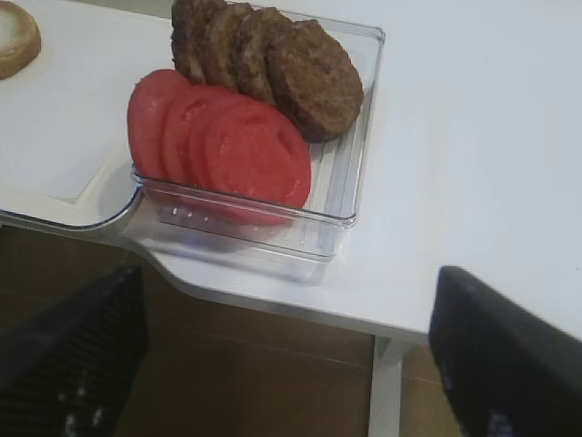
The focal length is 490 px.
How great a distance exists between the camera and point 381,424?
39.49 inches

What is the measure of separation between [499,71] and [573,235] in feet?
0.589

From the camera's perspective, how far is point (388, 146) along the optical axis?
381mm

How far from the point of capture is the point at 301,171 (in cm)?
32.9

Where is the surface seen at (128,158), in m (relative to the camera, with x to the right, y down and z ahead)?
(-0.114, -0.042, 0.344)

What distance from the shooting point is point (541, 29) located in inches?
19.66

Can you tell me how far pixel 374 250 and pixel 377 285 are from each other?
0.085 feet

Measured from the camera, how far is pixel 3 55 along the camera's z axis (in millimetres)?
368

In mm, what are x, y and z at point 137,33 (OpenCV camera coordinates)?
(-134, -161, 426)

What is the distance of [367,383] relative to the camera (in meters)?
1.056

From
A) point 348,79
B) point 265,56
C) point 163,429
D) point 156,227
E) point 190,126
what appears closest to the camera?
point 190,126

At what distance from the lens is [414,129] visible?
15.57 inches

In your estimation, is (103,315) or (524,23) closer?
(103,315)

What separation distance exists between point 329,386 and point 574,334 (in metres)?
0.796

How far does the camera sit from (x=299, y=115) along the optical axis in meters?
0.333

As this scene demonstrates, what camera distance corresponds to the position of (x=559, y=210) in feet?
1.182

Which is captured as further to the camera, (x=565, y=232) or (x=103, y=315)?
(x=565, y=232)

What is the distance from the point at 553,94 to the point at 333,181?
23.8cm

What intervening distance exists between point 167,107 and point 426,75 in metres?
0.252

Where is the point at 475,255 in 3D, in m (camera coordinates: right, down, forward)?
(0.123, 0.025, 0.330)

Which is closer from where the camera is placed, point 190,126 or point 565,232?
point 190,126

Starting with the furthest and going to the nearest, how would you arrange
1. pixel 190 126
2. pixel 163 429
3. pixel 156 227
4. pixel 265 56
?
pixel 163 429 > pixel 265 56 > pixel 156 227 > pixel 190 126

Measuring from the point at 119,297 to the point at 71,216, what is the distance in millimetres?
233
